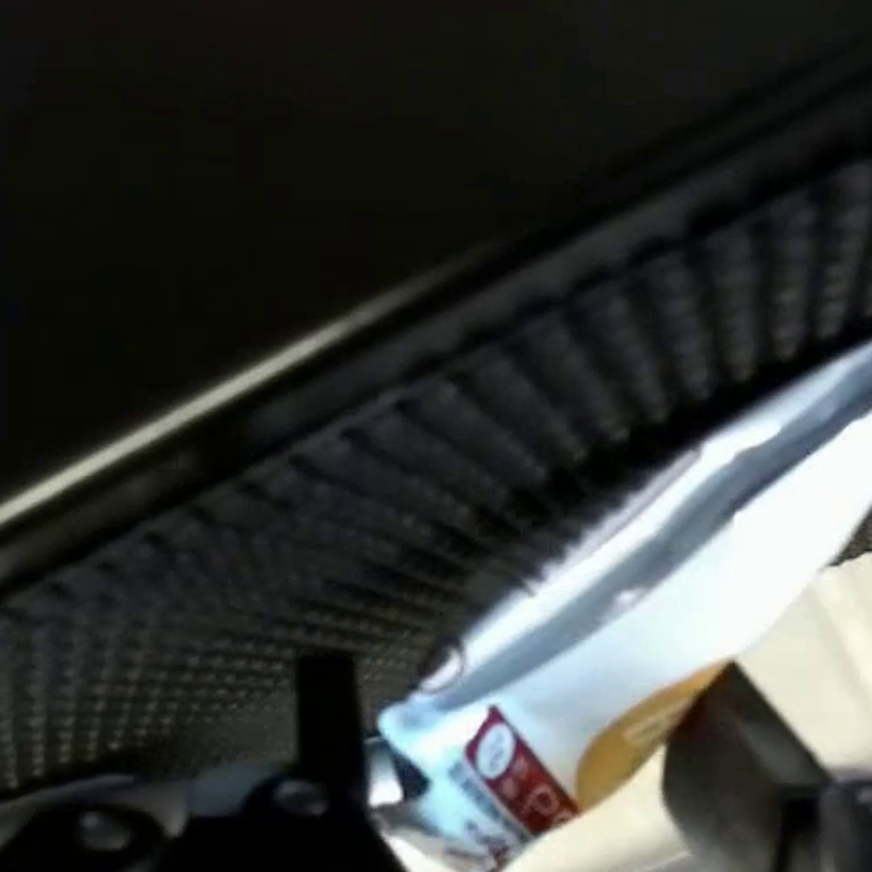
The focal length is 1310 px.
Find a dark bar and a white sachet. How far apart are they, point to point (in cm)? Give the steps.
Dark bar: at (15, 223), depth ~ 10.9 cm
White sachet: at (657, 600), depth ~ 14.3 cm
Gap in the image plane ~ 7.1 cm
Depth gap = 14.3 - 10.9 = 3.4 cm
Straight-line distance = sqrt(gap in the image plane**2 + depth gap**2) = sqrt(7.1**2 + 3.4**2) = 7.9 cm
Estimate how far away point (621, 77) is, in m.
0.095
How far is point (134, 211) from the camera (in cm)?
10.6
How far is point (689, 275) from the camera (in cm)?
10.9
